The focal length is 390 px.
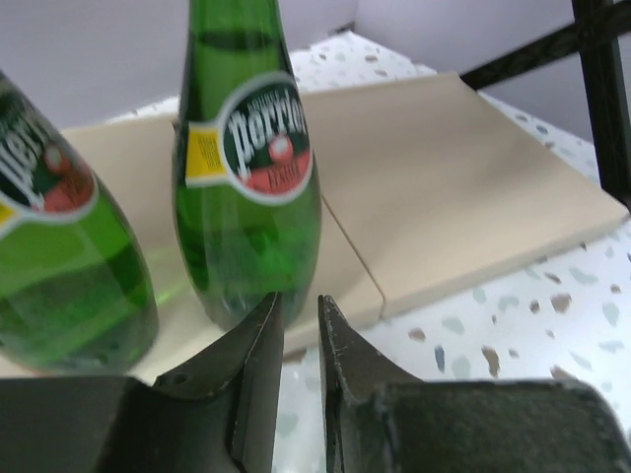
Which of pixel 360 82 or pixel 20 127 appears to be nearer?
pixel 20 127

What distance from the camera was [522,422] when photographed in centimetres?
3.1

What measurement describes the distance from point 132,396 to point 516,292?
29.5 centimetres

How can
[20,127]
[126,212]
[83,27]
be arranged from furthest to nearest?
[83,27] → [126,212] → [20,127]

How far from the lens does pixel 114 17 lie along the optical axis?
35.9cm

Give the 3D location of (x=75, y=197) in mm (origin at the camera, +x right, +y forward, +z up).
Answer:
(-84, 129, 14)

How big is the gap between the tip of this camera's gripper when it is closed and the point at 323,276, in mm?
99

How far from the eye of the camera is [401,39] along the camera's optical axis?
1.856 feet

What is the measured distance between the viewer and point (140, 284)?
180 mm

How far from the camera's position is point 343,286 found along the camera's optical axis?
242 mm

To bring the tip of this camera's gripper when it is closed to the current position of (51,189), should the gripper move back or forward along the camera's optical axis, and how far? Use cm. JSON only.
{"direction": "back", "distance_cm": 2.7}

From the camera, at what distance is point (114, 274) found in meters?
0.16

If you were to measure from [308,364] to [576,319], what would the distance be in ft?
0.64

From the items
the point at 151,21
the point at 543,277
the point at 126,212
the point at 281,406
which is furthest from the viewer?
the point at 151,21

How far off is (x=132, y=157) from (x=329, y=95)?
19.8 cm

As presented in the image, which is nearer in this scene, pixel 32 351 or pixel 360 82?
pixel 32 351

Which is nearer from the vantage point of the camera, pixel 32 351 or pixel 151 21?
pixel 32 351

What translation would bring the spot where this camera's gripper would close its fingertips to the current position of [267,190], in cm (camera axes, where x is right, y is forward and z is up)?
(-1.2, -0.8, 4.2)

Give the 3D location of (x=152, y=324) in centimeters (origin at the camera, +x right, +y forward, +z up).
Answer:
(-8.9, 20.0, -4.5)

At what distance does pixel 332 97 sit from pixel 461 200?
17.3 centimetres

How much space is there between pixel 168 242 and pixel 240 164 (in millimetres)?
145

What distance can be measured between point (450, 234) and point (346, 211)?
0.08 meters

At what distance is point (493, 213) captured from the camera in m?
0.30

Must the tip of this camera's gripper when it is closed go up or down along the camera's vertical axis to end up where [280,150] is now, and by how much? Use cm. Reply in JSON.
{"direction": "up", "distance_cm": 5.6}

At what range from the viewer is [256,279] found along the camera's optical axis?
0.573 ft

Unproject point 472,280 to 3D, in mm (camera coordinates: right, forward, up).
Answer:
(107, 272, -29)

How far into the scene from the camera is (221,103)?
0.405ft
